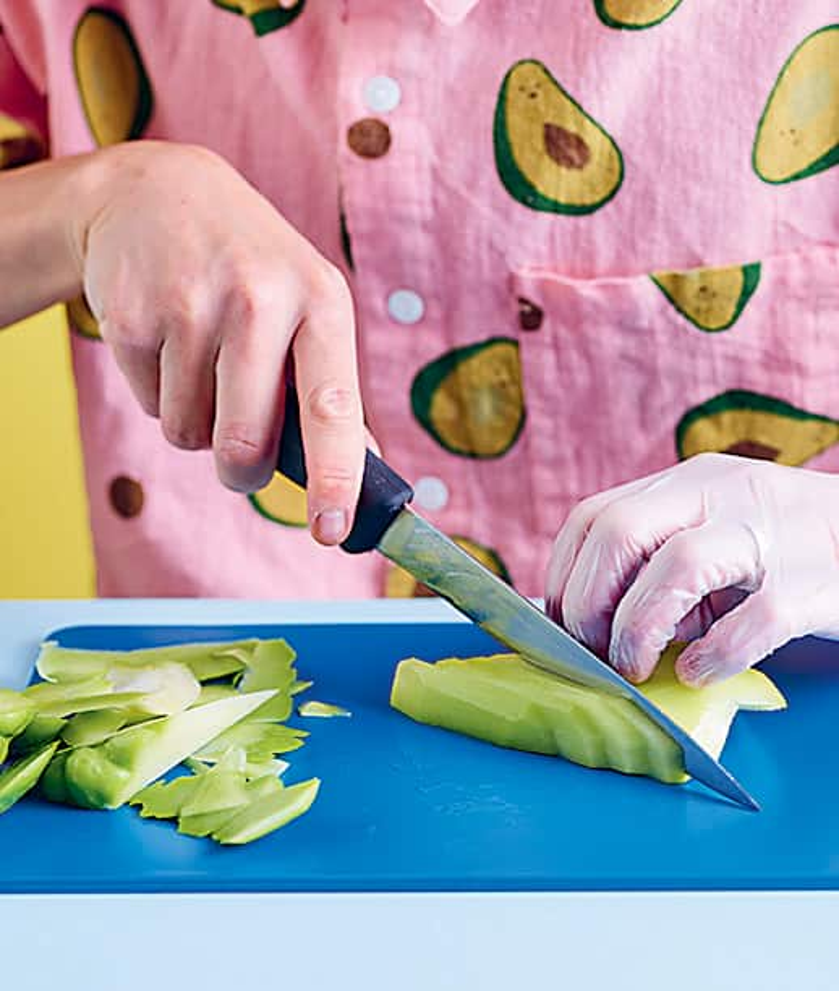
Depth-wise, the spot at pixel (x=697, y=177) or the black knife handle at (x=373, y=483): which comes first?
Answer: the black knife handle at (x=373, y=483)
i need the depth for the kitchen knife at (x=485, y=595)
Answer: about 829 millimetres
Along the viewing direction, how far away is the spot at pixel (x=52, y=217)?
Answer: about 925 millimetres
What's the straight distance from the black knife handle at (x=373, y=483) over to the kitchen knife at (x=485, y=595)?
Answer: about 51 millimetres
